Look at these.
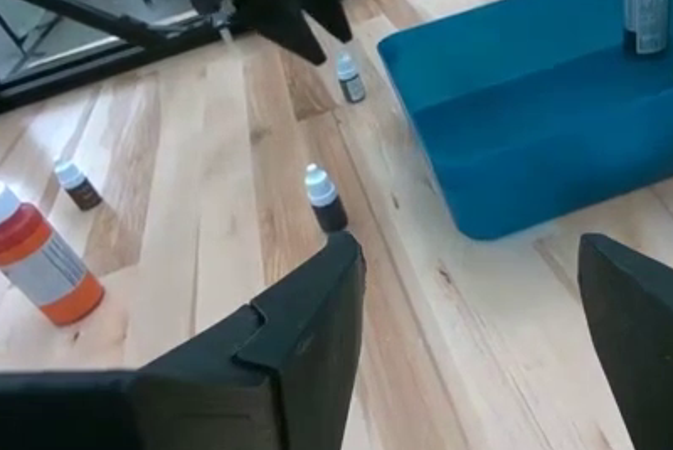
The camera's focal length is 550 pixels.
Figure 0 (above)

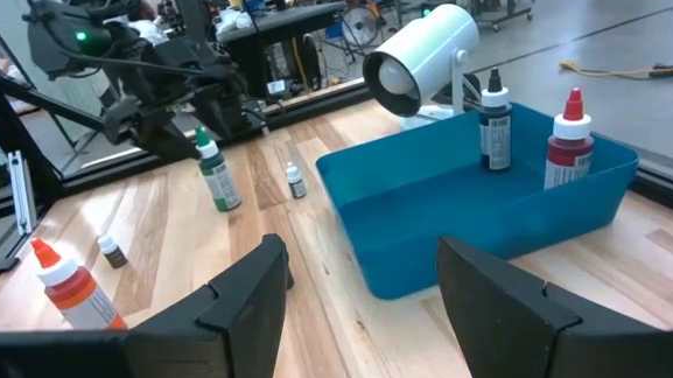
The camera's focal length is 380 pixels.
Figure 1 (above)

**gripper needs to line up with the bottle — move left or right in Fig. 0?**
Left

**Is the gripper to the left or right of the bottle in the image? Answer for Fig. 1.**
Right

